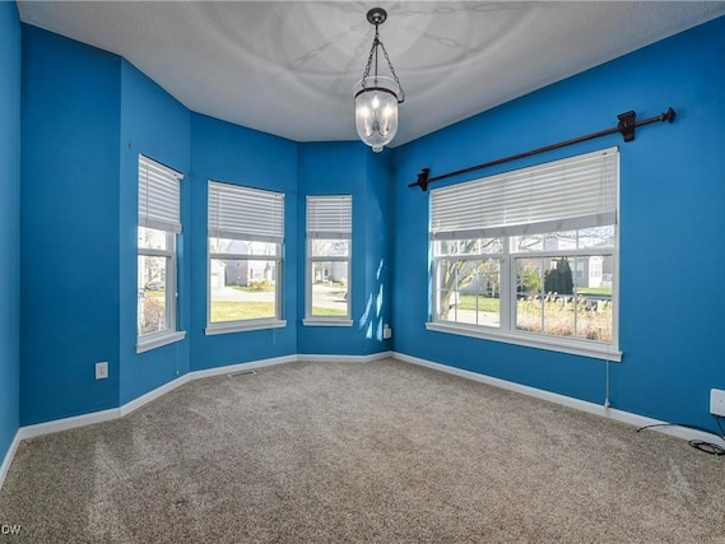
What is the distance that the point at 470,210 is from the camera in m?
4.07

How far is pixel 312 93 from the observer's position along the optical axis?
351cm

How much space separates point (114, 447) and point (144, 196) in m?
1.98

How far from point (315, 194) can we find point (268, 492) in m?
3.47

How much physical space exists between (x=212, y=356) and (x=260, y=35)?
307 cm

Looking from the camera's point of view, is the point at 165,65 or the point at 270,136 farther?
the point at 270,136

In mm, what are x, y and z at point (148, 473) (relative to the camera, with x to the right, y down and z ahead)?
(-1204, 1131, 2126)

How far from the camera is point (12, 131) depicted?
7.72ft

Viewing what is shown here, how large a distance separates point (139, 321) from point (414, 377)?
8.81 feet

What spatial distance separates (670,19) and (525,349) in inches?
104

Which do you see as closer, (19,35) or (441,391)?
(19,35)

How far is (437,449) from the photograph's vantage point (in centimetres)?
245

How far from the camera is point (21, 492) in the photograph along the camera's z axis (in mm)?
1936

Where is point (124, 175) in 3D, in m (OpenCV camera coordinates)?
(-1.85, -0.75, 2.94)

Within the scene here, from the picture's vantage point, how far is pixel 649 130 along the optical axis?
9.19ft

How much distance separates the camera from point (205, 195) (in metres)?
4.03

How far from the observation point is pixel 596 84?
10.1ft

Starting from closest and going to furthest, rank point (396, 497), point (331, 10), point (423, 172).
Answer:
point (396, 497) < point (331, 10) < point (423, 172)

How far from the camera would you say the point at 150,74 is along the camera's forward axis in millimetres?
3187

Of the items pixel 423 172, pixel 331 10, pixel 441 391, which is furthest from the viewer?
pixel 423 172

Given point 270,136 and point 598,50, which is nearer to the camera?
point 598,50

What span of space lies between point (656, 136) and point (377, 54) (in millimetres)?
2119

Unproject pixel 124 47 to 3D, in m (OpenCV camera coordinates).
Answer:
(-1.77, -1.67, 2.81)
